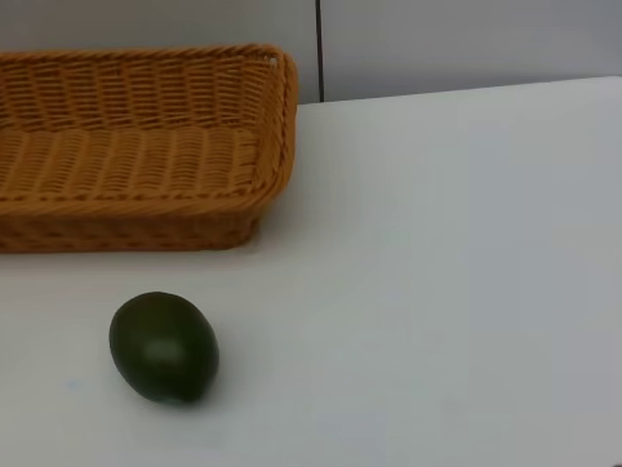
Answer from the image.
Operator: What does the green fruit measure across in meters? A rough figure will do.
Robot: Approx. 0.06 meters.
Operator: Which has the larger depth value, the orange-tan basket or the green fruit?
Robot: The orange-tan basket.
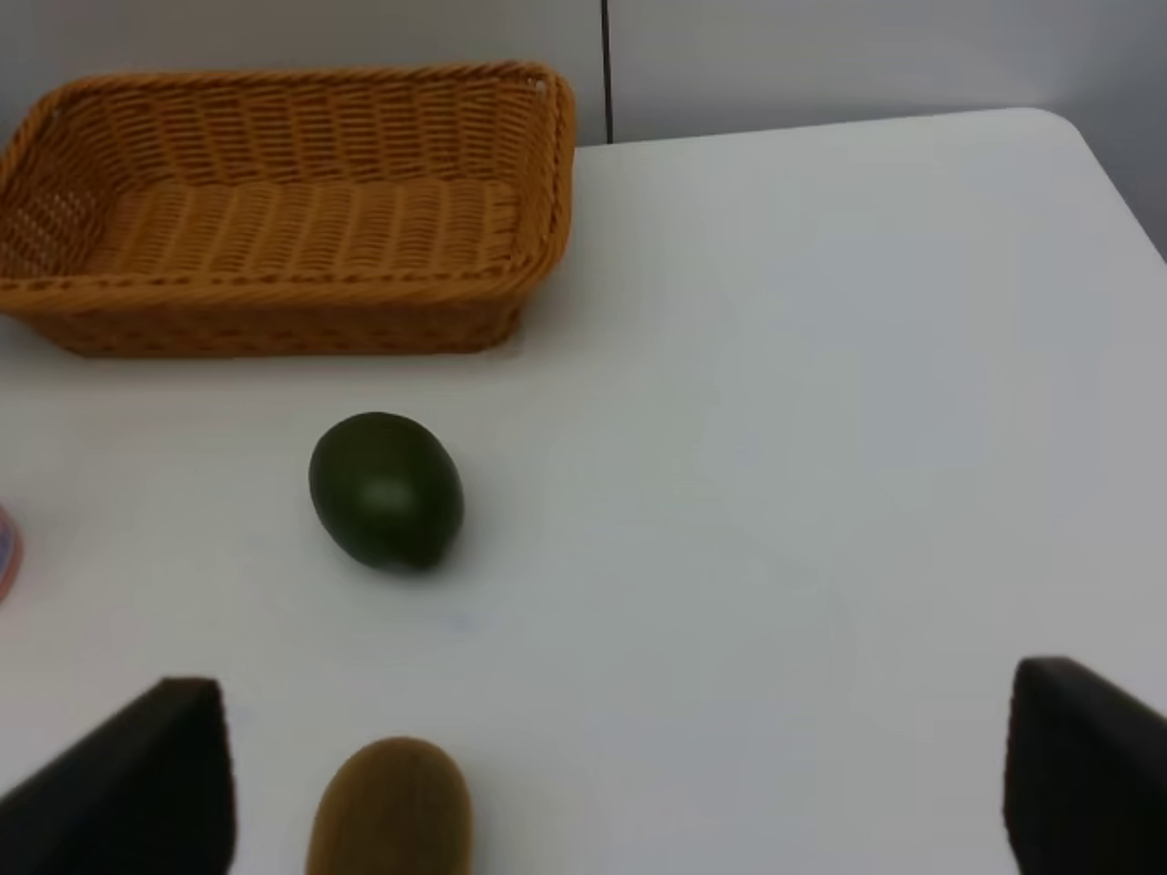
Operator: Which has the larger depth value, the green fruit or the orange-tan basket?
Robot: The orange-tan basket.
